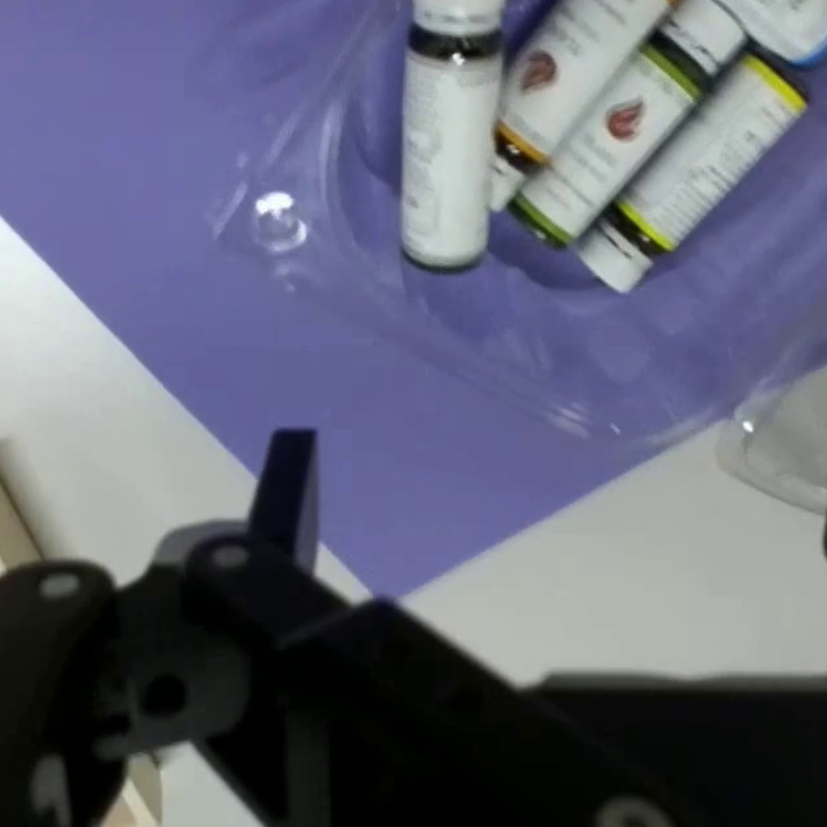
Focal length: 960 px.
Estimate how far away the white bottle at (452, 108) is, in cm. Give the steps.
Actual span ~ 2.3 cm
Opposite edges: (402, 104), (496, 113)
Span in the image = sqrt((496 - 402)**2 + (113 - 104)**2) = 94 px
Depth = focal length * actual span / span in the image = 960 * 2.3 / 94 = 23.5 cm
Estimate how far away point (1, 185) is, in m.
0.27
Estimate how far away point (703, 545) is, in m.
0.41
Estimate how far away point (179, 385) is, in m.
0.32
